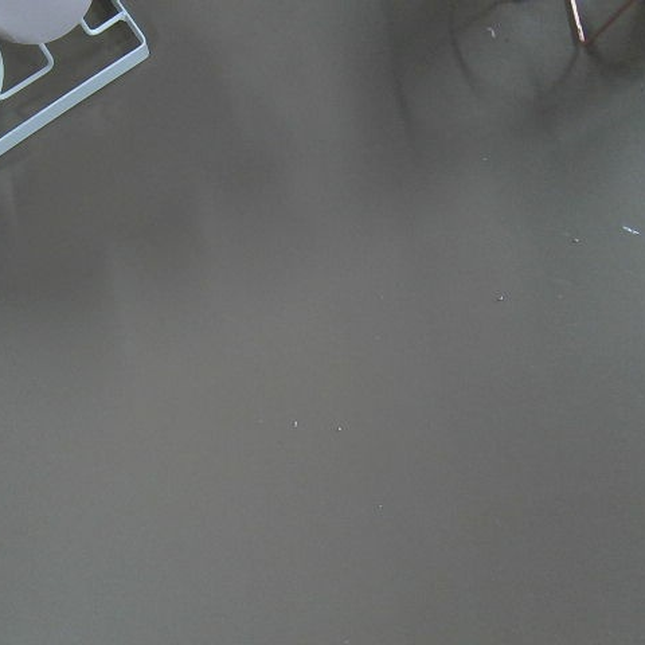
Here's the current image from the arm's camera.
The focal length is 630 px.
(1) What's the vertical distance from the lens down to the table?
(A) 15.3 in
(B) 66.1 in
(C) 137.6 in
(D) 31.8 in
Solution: A
